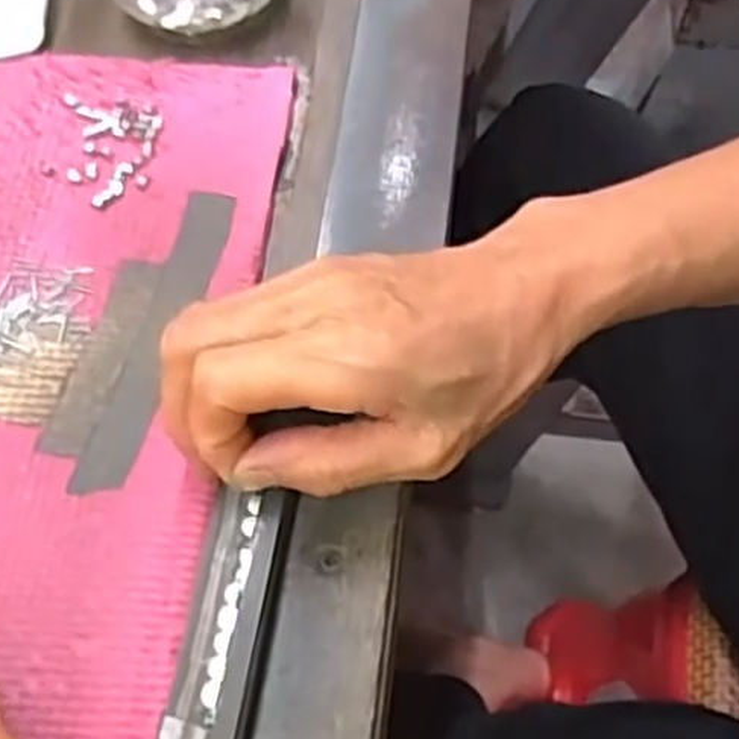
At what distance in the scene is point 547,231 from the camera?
0.325 m

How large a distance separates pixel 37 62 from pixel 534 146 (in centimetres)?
32.3

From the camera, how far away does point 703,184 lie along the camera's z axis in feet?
1.108

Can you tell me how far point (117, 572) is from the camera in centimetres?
33.8

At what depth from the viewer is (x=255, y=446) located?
304 millimetres

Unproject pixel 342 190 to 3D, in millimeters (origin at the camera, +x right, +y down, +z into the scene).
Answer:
(-11, -72, 400)

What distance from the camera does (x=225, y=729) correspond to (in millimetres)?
301

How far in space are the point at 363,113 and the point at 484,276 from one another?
0.136 m

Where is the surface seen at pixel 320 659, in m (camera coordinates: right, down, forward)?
(-0.015, 0.094, 0.335)

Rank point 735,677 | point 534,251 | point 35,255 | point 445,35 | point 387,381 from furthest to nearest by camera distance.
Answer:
point 735,677
point 445,35
point 35,255
point 534,251
point 387,381

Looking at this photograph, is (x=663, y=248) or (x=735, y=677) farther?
(x=735, y=677)

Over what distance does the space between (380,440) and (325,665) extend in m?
0.084

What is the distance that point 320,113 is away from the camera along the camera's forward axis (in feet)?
1.378

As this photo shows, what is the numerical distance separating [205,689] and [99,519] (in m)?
0.075

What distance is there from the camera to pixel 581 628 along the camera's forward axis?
963mm

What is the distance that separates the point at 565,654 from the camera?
37.19 inches

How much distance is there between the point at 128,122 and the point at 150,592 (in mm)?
189

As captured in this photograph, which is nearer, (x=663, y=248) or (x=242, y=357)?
(x=242, y=357)

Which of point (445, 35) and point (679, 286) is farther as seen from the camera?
point (445, 35)

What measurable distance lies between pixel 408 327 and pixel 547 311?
1.88 inches

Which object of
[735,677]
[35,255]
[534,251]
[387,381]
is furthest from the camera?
[735,677]

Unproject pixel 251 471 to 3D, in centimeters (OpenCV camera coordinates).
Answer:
(-3.5, 3.0, 30.3)

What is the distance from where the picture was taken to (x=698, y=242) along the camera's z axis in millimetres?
322
